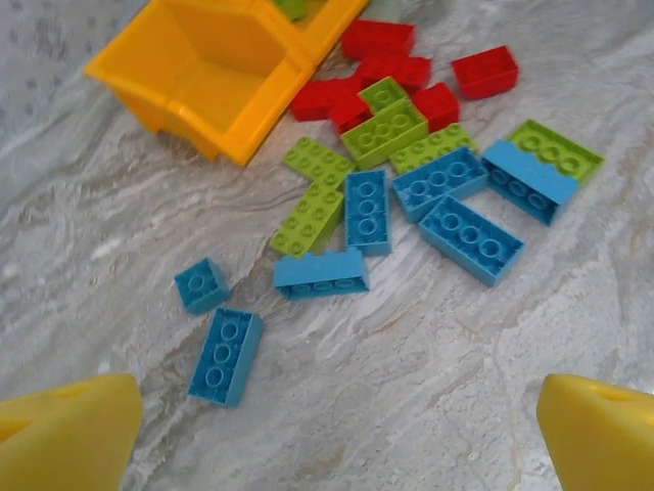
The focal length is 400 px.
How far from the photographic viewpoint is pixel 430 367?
262 mm

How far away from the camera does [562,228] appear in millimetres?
279

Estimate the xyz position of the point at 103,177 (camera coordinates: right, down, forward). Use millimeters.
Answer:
(-241, -72, 420)

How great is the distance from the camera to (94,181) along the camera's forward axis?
421 mm

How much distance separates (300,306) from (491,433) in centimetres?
15.0

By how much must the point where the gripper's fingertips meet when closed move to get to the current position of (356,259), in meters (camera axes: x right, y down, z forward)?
(0.015, -0.026, 0.180)

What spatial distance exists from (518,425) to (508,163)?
0.554ft

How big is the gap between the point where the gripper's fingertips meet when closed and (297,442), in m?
0.20

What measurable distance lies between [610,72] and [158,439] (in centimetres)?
45.2

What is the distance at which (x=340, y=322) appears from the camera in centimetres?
29.0

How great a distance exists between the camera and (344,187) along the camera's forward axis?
1.097 feet

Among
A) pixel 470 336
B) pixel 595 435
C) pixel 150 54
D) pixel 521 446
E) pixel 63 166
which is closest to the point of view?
pixel 595 435

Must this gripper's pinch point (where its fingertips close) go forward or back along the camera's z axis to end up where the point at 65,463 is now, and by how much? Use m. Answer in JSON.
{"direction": "back", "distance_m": 0.023}

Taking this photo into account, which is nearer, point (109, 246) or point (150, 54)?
point (109, 246)

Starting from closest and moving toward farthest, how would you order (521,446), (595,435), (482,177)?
(595,435) → (521,446) → (482,177)

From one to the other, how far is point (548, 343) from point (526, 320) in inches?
0.71

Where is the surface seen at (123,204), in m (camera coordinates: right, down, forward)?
(-0.208, -0.042, 0.396)

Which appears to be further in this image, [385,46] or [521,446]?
[385,46]

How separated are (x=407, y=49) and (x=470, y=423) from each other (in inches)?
12.60

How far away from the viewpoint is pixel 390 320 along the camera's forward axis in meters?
0.28

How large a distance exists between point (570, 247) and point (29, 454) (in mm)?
300

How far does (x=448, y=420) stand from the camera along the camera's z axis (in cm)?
24.6

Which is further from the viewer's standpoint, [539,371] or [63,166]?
[63,166]

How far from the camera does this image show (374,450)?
24.9 cm

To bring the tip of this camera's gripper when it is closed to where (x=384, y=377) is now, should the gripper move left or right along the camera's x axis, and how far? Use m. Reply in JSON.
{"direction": "right", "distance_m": 0.034}

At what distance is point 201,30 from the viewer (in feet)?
1.33

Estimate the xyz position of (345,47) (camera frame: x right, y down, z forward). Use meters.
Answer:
(0.014, -0.194, 0.391)
